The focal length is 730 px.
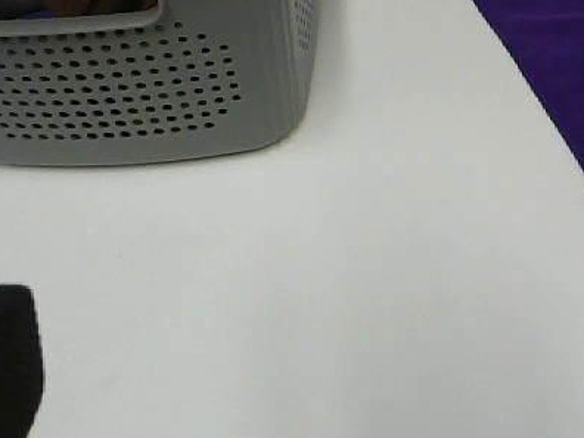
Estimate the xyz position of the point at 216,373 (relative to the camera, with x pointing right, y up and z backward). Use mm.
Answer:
(-39, -80, -396)

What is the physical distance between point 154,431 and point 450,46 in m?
0.325

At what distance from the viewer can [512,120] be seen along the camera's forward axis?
47.0 centimetres

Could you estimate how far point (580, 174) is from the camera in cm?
43.9

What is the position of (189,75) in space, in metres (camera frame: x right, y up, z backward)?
(-0.059, 0.082, -0.414)

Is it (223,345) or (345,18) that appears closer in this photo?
(223,345)

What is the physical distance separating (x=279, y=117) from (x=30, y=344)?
35.3 centimetres

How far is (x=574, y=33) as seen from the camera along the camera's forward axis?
0.508m

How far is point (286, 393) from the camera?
38.5cm

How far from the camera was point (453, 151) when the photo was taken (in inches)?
18.19

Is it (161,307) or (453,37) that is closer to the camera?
(161,307)

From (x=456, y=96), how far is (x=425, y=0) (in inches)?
4.31

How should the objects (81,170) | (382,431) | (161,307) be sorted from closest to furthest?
(382,431)
(161,307)
(81,170)

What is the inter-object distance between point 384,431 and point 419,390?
0.027 metres

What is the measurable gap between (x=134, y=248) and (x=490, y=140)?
0.765 ft

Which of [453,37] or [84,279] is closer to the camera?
[84,279]

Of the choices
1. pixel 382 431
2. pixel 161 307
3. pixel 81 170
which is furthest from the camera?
pixel 81 170

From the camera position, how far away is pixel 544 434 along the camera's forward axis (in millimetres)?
355

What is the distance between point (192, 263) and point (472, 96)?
218 millimetres

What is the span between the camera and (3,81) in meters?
0.420

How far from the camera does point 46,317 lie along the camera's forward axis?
431 millimetres

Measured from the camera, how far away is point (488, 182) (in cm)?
44.4

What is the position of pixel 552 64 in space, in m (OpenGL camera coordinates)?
(0.182, 0.108, -0.494)
